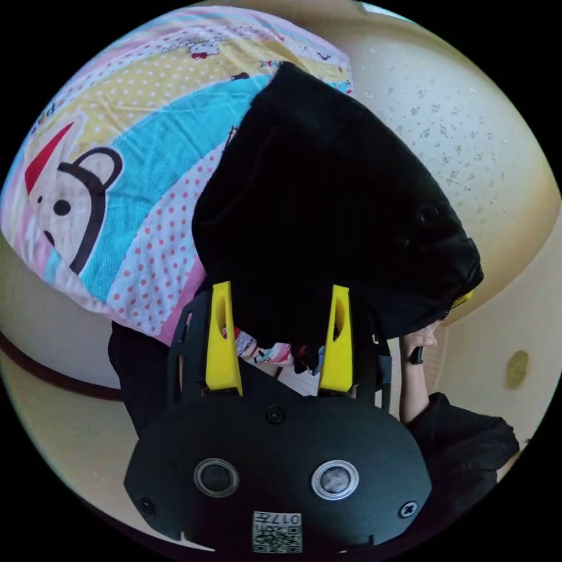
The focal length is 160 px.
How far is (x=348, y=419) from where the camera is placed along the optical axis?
0.043 meters

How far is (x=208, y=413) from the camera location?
0.044 m

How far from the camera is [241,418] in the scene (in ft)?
0.144

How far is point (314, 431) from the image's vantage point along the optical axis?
0.133 feet

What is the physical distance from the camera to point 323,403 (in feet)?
0.160

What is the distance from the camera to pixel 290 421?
44mm

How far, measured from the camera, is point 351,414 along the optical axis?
0.145 ft

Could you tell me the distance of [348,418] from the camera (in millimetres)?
43

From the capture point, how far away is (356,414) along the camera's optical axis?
0.144ft

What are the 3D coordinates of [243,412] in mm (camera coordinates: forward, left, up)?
(46, 13, -43)
